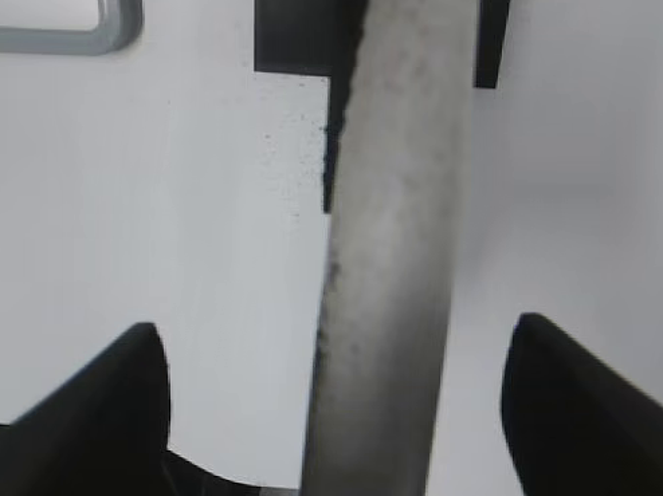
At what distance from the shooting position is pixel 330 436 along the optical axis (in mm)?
94

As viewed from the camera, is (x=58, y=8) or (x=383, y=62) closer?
(x=383, y=62)

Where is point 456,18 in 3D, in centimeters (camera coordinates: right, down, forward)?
(1.5, -2.8, 8.1)

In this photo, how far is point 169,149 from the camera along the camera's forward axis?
230 millimetres

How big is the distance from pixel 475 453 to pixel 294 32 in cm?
19.1

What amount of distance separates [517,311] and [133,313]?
0.149 m

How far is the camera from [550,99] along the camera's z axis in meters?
0.216

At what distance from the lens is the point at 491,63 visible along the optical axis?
0.209 meters

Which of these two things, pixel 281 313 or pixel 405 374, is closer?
pixel 405 374

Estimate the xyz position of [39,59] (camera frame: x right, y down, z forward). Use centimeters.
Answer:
(-9.6, -6.2, 21.9)

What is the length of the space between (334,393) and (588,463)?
3.6 centimetres

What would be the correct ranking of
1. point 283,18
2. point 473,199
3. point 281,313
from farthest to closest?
point 281,313
point 473,199
point 283,18

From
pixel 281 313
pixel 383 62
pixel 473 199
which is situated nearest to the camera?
pixel 383 62

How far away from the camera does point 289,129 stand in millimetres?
225

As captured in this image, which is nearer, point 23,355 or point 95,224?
point 95,224

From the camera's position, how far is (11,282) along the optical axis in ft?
0.846

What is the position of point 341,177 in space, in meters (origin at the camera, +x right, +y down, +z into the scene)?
(0.001, -0.010, 0.090)

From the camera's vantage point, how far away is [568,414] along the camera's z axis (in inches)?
3.83

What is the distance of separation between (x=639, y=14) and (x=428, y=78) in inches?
6.15

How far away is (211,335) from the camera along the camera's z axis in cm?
26.5

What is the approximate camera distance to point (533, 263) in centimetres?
24.3

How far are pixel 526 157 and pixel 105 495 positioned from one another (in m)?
0.177

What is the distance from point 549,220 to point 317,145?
87 millimetres
